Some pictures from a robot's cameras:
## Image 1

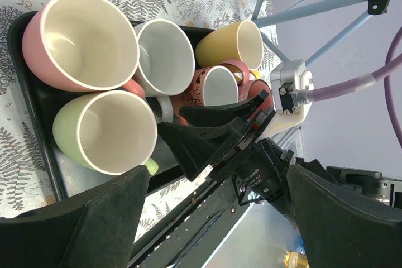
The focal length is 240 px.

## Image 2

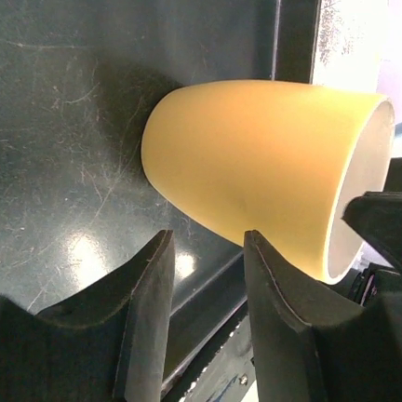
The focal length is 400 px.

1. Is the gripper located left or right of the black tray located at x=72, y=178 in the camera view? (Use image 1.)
right
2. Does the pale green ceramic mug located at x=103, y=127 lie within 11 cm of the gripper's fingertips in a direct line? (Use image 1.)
nope
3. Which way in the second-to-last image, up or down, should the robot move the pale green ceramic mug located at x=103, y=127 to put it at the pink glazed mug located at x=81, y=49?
up
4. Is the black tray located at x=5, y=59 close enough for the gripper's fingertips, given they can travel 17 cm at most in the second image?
yep
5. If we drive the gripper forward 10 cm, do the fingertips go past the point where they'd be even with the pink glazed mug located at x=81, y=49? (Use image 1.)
nope
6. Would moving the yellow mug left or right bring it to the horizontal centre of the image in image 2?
left
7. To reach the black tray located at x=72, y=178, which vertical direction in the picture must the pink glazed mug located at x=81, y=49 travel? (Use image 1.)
down
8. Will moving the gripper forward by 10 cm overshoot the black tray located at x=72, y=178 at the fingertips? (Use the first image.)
yep
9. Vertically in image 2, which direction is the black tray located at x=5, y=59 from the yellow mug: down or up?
up
